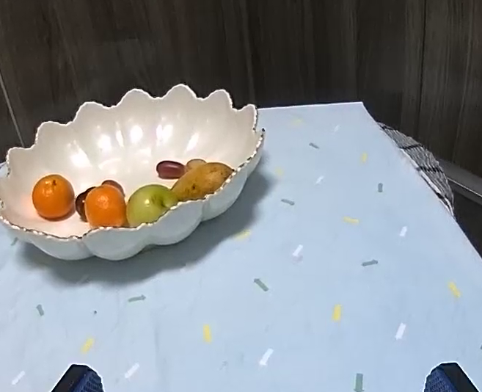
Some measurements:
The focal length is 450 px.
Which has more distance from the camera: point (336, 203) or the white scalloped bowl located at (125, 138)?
the white scalloped bowl located at (125, 138)
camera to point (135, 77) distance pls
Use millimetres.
approximately 716 mm
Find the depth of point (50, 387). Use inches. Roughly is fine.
approximately 11 in
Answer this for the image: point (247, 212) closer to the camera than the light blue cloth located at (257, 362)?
no
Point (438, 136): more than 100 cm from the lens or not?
no
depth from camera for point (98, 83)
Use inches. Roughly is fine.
approximately 27 in
